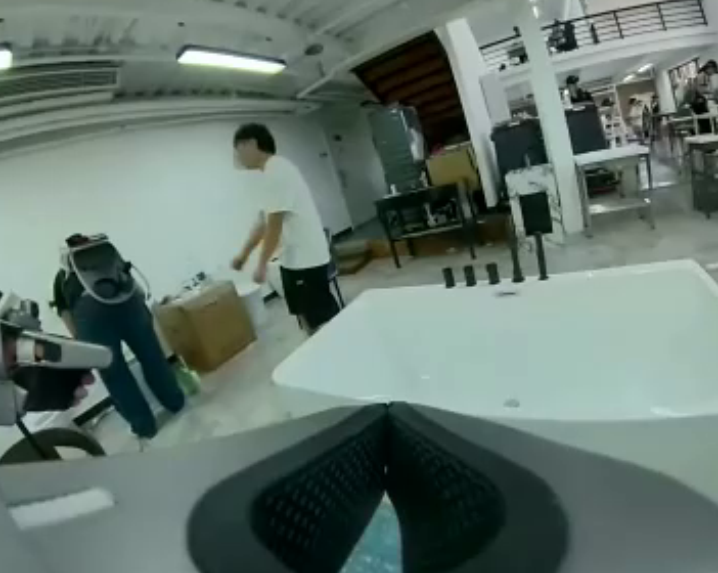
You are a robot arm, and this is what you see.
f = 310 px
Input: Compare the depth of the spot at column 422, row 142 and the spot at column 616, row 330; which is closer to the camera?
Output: The spot at column 616, row 330.
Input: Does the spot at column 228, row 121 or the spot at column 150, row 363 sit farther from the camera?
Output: The spot at column 228, row 121.
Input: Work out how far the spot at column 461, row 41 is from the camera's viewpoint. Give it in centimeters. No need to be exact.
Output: 375 centimeters.
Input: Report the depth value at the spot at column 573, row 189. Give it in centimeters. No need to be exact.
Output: 305 centimeters.
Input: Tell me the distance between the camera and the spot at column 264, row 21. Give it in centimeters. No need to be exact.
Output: 254 centimeters.
